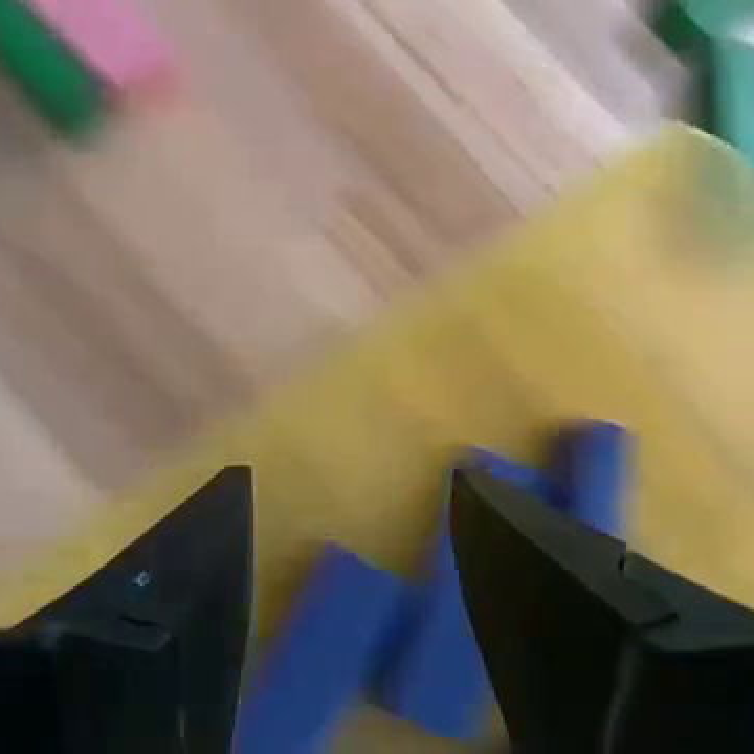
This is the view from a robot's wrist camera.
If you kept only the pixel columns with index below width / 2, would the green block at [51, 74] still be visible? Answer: yes
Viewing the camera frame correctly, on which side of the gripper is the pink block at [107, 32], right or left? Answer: left
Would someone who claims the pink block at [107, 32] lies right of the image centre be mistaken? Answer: yes
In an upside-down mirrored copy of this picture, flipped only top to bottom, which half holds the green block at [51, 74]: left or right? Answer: left
